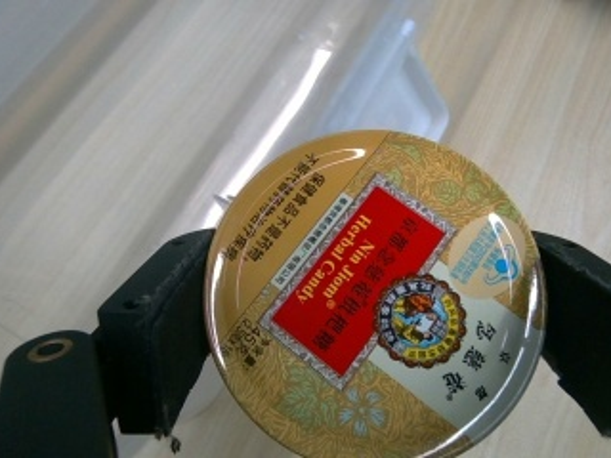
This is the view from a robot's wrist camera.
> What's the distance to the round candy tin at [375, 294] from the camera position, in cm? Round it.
8
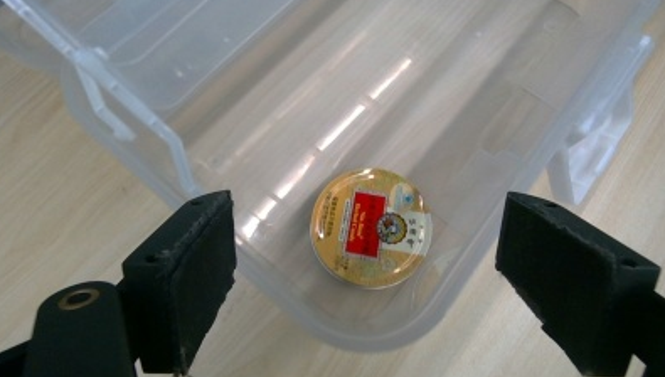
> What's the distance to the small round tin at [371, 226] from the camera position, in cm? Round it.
21
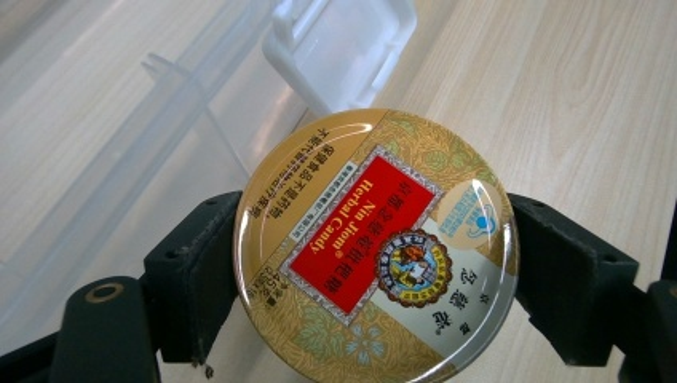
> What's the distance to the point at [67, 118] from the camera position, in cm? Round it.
19
